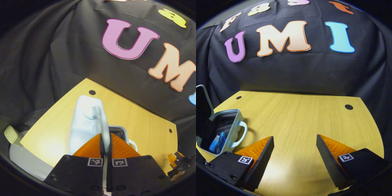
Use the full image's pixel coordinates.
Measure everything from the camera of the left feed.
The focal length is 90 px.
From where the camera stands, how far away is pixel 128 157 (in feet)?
0.208

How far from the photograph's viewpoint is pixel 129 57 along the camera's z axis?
449 mm

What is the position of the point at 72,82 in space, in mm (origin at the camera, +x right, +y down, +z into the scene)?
(-274, -185, 892)

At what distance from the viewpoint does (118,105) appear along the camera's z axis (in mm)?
639

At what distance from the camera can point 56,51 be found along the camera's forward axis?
597 mm

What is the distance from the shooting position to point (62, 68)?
75.5 centimetres

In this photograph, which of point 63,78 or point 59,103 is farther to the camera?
point 63,78

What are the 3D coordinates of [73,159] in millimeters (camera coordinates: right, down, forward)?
(-27, 68, 63)

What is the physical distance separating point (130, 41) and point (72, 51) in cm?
45.8

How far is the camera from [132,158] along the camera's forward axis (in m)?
0.062

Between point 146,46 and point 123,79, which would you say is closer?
point 146,46

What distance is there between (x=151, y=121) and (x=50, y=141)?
0.727 m

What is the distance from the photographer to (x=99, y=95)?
2.186ft

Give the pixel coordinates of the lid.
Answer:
[85,119]

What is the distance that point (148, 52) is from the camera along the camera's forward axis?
1.183 feet

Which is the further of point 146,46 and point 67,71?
point 67,71

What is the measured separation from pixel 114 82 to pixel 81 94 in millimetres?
273

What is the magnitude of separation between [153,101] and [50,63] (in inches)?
38.67
